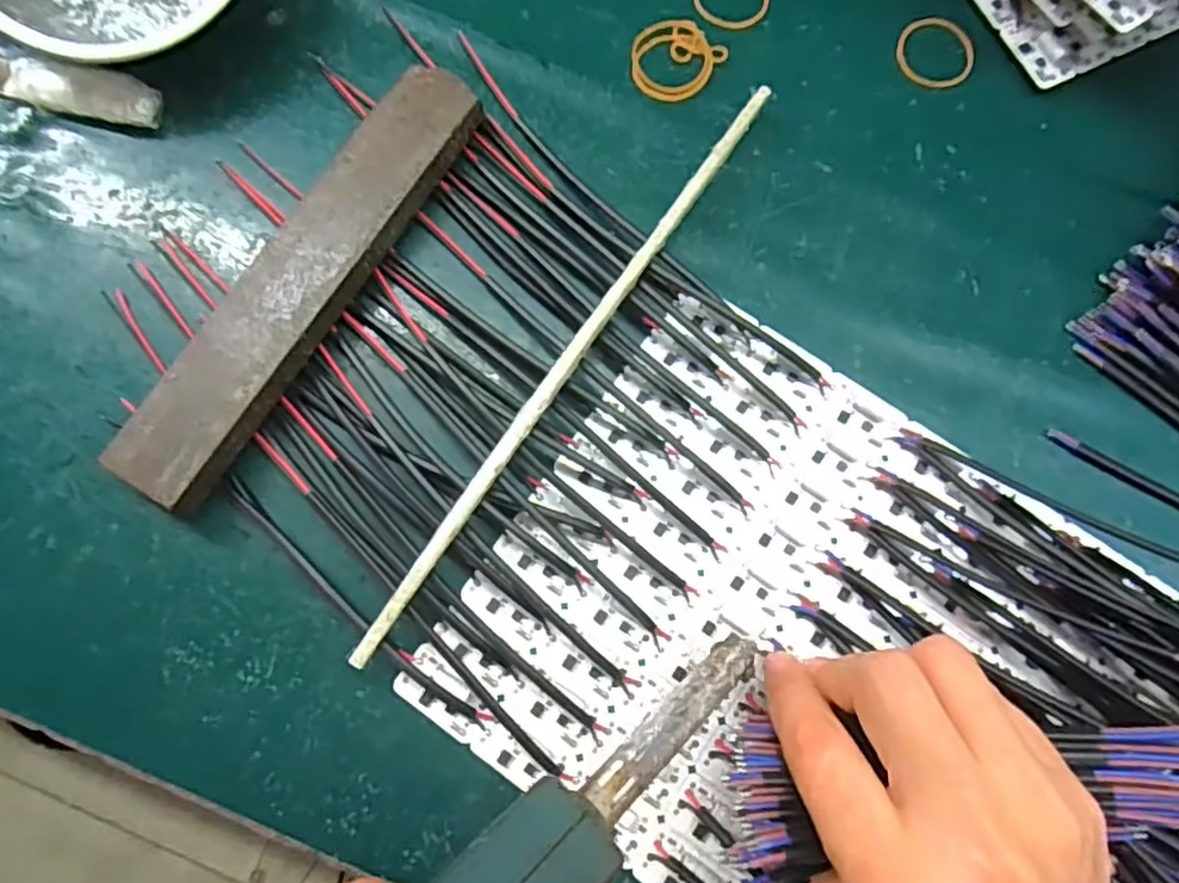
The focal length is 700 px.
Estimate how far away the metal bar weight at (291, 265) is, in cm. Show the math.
Endpoints: (463, 81), (139, 493)
Actual span ≈ 20.7 cm
Span in pixels = sqrt((463 - 139)^2 + (493 - 81)^2) = 524 px
Distance from the camera = focal length * actual span / span in pixels = 700 * 20.7 / 524 = 27.7 cm
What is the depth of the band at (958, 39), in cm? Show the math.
Endpoints: (894, 53), (975, 53)
Actual span ≈ 3.7 cm
Span in pixels = 975 - 894 = 81 px
Distance from the camera = focal length * actual span / span in pixels = 700 * 3.7 / 81 = 32.0 cm
